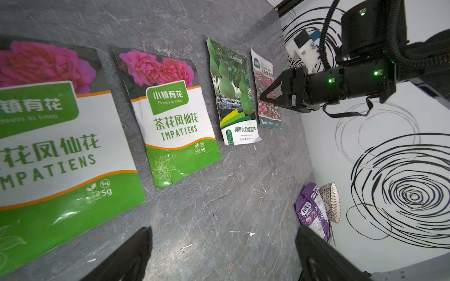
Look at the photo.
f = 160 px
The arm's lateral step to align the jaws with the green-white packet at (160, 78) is seventy-eight millimetres left.
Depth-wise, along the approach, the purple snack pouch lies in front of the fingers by two hundred fifty-five millimetres.
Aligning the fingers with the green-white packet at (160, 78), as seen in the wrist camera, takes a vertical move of sixty-six millimetres up.
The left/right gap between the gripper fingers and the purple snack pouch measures two hundred forty-four millimetres right.
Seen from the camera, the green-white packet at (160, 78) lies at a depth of one hundred ninety-three millimetres.
